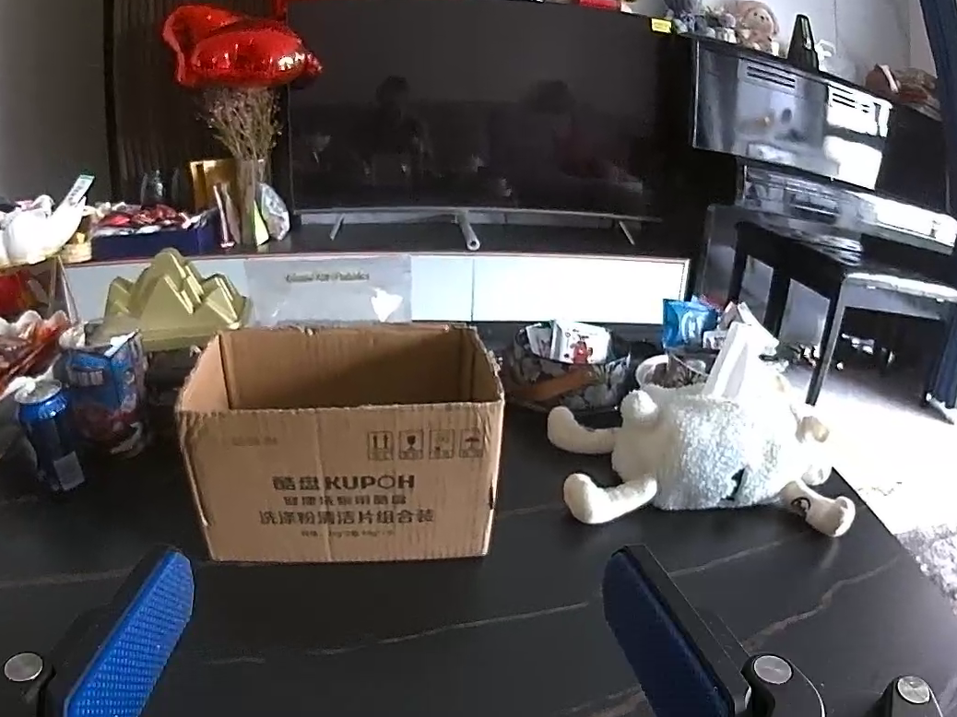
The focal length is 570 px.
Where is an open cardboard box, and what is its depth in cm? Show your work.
Location: (348, 440)
Edge pixels: (180, 447), (502, 440)
Apparent size = √((502 - 180)² + (447 - 440)²) = 322 px
True size ≈ 23.3 cm
Depth = focal length · true size / apparent size = 570 · 23.3 / 322 = 41.2 cm
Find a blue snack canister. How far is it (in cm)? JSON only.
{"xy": [109, 389], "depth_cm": 54.6}
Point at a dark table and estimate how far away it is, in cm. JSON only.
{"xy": [390, 684], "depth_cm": 34.8}
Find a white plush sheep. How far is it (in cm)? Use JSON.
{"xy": [703, 449], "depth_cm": 46.6}
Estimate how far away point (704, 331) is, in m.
0.676
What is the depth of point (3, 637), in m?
0.346
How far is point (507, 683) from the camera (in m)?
0.346
